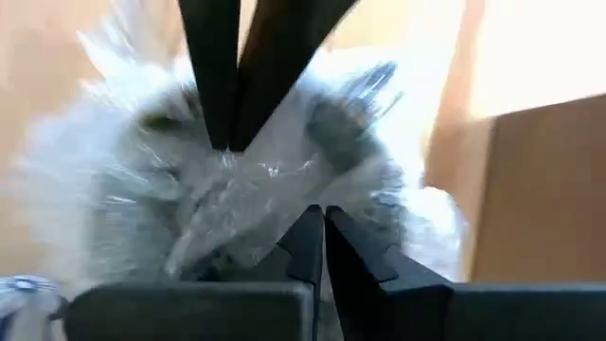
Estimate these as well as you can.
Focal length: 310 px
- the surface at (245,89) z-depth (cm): 6.3
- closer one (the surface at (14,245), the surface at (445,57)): surface at (14,245)
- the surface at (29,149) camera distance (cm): 16.1
